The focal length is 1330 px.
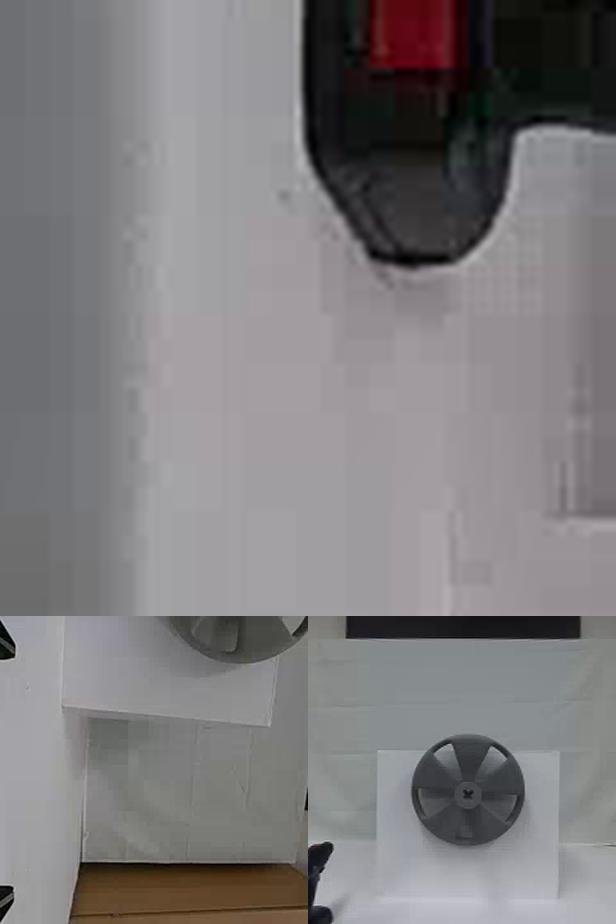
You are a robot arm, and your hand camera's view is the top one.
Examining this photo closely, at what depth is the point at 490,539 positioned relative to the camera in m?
0.472

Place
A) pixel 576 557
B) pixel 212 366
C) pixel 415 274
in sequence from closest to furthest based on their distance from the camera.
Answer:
pixel 212 366, pixel 415 274, pixel 576 557

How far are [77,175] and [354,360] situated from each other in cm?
13.2

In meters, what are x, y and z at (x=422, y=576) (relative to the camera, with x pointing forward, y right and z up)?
(0.426, 0.036, -0.085)

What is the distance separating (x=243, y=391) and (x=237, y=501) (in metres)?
0.020

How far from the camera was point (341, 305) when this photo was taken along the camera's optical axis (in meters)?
0.328

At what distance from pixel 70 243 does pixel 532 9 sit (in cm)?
13.4

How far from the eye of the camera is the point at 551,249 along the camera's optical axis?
916mm

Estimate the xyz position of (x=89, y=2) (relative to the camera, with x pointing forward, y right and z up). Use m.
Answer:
(0.225, -0.031, 0.046)

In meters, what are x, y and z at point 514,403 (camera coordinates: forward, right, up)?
(0.669, 0.103, -0.047)

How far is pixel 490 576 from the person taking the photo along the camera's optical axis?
1.539 ft

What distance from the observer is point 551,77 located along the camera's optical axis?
11.90 inches

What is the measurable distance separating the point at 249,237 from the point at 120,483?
68 millimetres

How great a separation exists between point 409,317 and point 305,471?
0.408ft

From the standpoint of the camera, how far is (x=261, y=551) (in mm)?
262

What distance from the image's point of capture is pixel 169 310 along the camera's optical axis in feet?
0.735

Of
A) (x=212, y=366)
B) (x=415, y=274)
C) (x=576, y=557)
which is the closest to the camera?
(x=212, y=366)

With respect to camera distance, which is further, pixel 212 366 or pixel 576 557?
pixel 576 557

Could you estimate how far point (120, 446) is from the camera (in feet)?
0.695

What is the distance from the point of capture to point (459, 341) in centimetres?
49.8

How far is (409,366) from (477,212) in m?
0.094
